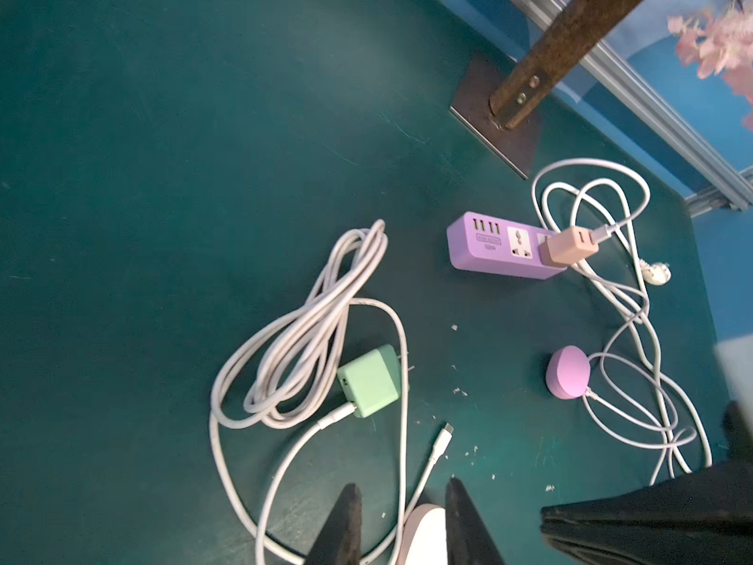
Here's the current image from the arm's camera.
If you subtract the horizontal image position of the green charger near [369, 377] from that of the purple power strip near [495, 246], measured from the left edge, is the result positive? Yes
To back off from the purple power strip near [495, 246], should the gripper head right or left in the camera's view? Left
